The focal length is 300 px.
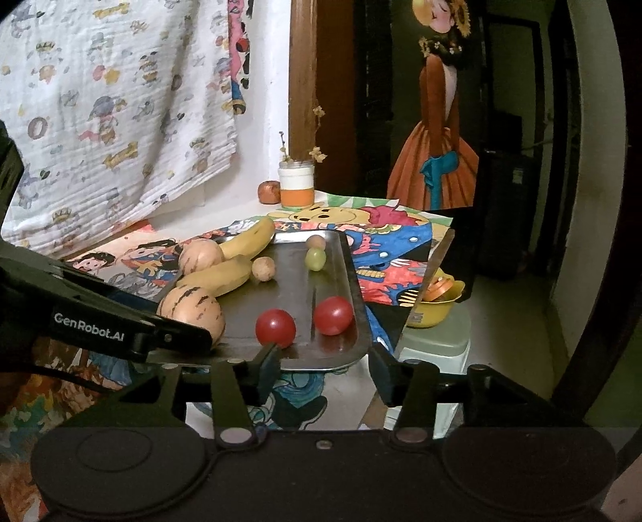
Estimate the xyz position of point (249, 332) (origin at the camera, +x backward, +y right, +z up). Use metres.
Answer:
(-0.241, -0.062, -0.047)

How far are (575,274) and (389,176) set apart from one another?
39.03 inches

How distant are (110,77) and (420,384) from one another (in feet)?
1.870

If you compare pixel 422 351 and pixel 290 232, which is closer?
pixel 290 232

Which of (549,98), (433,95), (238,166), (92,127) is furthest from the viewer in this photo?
(549,98)

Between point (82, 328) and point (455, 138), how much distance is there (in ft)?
4.259

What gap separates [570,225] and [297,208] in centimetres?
142.0

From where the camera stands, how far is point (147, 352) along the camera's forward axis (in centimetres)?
11.8

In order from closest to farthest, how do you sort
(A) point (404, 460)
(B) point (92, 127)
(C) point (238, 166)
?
(A) point (404, 460) < (B) point (92, 127) < (C) point (238, 166)

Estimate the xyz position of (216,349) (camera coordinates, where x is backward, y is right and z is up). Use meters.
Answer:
(-0.213, -0.082, -0.055)

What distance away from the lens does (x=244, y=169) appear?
698 mm

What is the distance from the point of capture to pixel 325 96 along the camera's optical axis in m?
0.668

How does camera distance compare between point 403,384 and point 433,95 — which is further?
point 433,95

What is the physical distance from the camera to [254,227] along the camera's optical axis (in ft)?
1.314

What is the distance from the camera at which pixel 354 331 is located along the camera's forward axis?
221 millimetres

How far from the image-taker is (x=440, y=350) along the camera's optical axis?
65.4 cm

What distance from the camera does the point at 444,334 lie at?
0.682 meters

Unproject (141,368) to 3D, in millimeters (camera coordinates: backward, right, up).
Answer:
(-192, -140, -71)

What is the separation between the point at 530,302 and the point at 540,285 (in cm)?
32.0

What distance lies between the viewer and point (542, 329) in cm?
127.8

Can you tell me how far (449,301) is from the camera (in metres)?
0.649

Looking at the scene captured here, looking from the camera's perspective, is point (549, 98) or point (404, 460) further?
point (549, 98)

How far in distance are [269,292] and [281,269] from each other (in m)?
0.057
